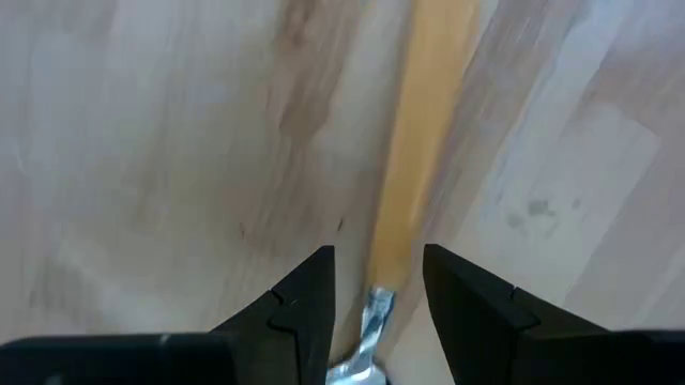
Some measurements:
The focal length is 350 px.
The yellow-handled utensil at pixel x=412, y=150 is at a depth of 0.110 metres.
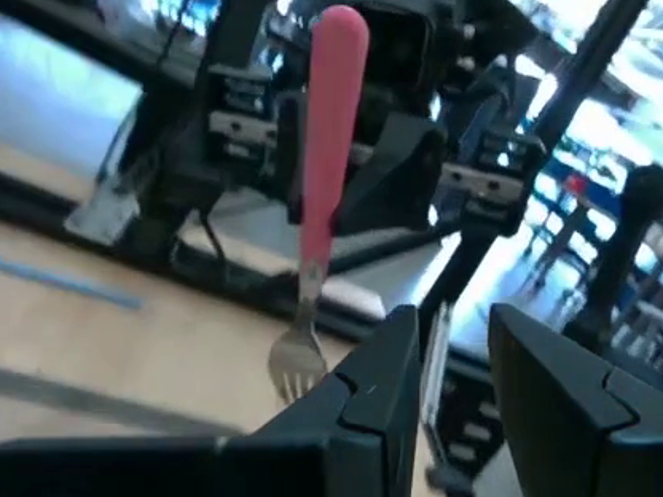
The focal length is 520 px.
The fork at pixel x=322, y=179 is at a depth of 0.194 metres.
